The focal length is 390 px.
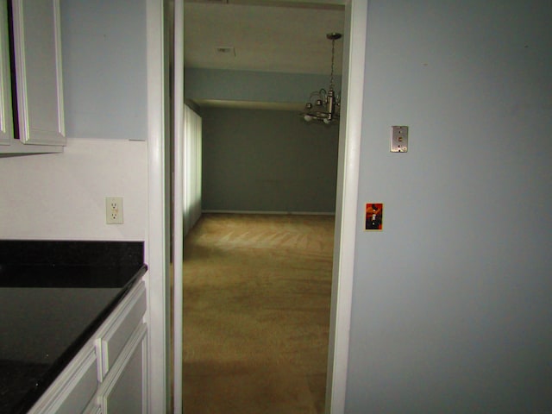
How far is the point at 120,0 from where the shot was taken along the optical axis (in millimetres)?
1515

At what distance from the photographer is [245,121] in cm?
881

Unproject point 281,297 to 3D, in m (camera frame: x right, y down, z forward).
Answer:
(0.05, 0.88, 3.73)

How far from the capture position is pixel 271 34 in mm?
3852

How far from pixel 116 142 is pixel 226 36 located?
2870mm

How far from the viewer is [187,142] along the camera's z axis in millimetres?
6133

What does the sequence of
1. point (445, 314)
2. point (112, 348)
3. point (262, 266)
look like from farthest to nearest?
point (262, 266) → point (445, 314) → point (112, 348)

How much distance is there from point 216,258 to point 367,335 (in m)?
3.55

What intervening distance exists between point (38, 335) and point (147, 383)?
790 millimetres

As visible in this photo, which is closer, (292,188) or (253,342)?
(253,342)

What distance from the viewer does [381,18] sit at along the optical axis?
1.61 metres

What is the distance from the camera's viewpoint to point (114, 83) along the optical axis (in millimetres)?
1548

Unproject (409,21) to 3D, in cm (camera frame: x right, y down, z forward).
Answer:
(56, -78, 163)

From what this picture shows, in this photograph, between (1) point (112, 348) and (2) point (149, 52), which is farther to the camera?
(2) point (149, 52)

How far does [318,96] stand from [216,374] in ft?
14.7

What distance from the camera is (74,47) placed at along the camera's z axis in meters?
1.52

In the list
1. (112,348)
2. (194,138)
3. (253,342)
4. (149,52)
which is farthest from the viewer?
(194,138)

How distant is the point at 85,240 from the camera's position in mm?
1603

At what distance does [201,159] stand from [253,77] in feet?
10.7

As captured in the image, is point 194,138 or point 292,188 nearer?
point 194,138

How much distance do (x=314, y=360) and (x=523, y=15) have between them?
224 centimetres

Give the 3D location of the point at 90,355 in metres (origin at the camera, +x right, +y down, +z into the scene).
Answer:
(-0.52, 0.42, 1.09)

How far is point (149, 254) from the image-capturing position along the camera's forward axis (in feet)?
5.36
